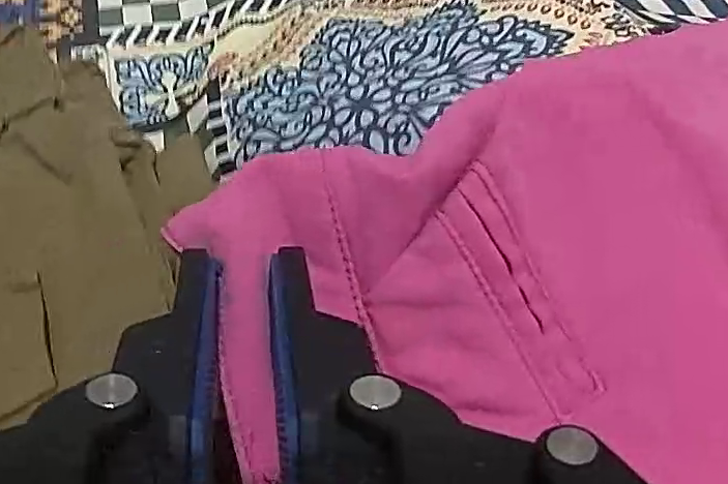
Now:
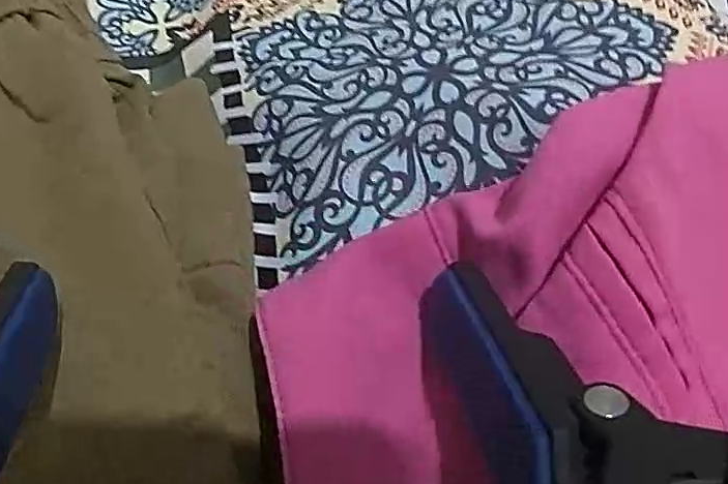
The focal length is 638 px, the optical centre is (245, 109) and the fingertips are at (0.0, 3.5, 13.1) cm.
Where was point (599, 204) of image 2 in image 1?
[465, 174]
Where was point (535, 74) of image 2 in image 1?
[434, 94]
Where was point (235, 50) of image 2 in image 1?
[222, 108]
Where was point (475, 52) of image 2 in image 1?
[391, 83]
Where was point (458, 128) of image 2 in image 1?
[372, 145]
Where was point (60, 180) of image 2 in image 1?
[87, 227]
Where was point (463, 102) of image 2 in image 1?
[376, 125]
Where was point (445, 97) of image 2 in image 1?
[364, 123]
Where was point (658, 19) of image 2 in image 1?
[554, 27]
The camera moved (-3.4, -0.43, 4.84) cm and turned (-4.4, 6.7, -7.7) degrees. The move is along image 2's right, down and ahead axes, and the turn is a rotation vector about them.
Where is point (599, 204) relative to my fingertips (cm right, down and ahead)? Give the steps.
Match in image 1: (465, 174)
Lens distortion: too large to triangulate
Depth by eye ≈ 10.5 cm
Right of the camera ≈ 6.6 cm
Down from the camera ≈ 1.8 cm
Offset = (right, down, depth) − fingertips = (6.6, 1.8, 10.5) − (0.0, 3.5, 13.1) = (6.6, -1.7, -2.6) cm
Between the fingers? no
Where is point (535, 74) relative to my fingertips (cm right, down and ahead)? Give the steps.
Match in image 1: (434, 94)
Lens distortion: too large to triangulate
Depth by eye ≈ 14.4 cm
Right of the camera ≈ 7.1 cm
Down from the camera ≈ -0.8 cm
Offset = (right, down, depth) − fingertips = (7.1, -0.8, 14.4) − (0.0, 3.5, 13.1) = (7.1, -4.3, 1.3) cm
Between the fingers? no
